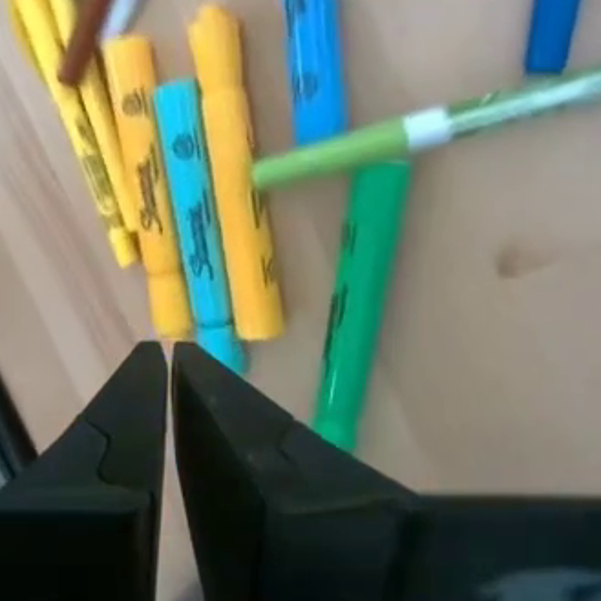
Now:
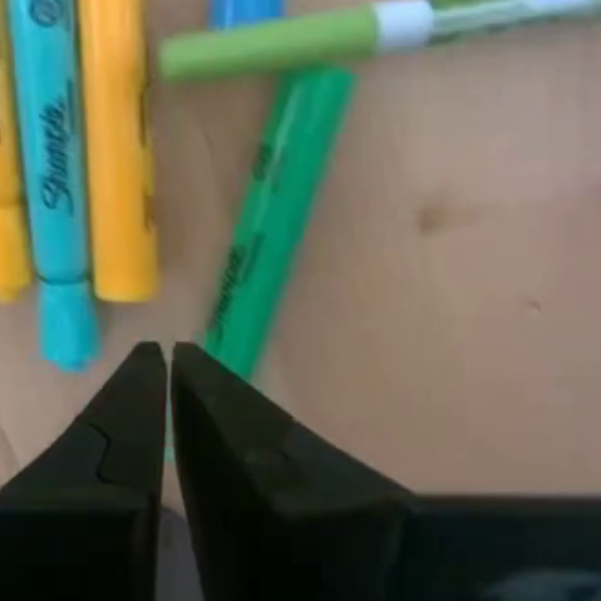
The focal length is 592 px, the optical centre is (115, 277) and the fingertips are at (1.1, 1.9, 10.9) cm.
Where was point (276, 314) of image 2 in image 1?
[384, 349]
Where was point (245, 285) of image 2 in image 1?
[341, 327]
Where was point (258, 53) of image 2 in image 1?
[320, 161]
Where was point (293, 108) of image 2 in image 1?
[360, 194]
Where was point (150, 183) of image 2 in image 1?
[266, 254]
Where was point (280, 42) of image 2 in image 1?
[335, 152]
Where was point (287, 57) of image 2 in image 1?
[343, 161]
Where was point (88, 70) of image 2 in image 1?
[214, 183]
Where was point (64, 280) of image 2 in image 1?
[214, 325]
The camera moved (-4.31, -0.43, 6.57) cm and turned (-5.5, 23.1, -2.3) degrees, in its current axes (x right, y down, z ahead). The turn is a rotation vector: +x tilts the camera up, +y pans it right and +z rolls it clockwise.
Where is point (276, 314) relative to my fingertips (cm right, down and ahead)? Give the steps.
Same point in image 1: (384, 349)
Lens distortion: small
Corrected for the turn = (384, 349) rotated by (5.5, -23.1, 2.3) degrees = (126, 292)
Parallax in x = 126 - 276 = -150 px
Pixels from centre = 126 - 115 = 11 px
Depth = (focal length * move right - pixels from centre * move ahead) / parallax = (592 * (-4.31) - 11 * 6.57) / (-150) = (-2551.52 - 72.27) / (-150) = -2623.79 / (-150) = 17.5 cm
Right of the camera = (x - centre x) * depth / focal length = (276 - 115) * 17.5 / 592 = 4.8 cm
Down from the camera = (y - centre y) * depth / focal length = (314 - 277) * 17.5 / 592 = 1.1 cm
Offset = (right, down, depth) - fingertips = (4.8, 1.1, 17.5) - (1.1, 1.9, 10.9) = (3.7, -0.8, 6.6) cm
Between the fingers? no
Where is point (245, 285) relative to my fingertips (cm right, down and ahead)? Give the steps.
Same point in image 1: (341, 327)
Lens distortion: small
Corrected for the turn = (341, 327) rotated by (5.5, -23.1, 2.3) degrees = (91, 272)
Parallax in x = 91 - 245 = -154 px
Pixels from centre = 91 - 115 = -24 px
Depth = (focal length * move right - pixels from centre * move ahead) / parallax = (592 * (-4.31) - (-24) * 6.57) / (-154) = (-2551.52 - (-157.68)) / (-154) = -2393.84 / (-154) = 15.5 cm
Right of the camera = (x - centre x) * depth / focal length = (245 - 115) * 15.5 / 592 = 3.4 cm
Down from the camera = (y - centre y) * depth / focal length = (285 - 277) * 15.5 / 592 = 0.2 cm
Offset = (right, down, depth) - fingertips = (3.4, 0.2, 15.5) - (1.1, 1.9, 10.9) = (2.3, -1.7, 4.6) cm
Between the fingers? no
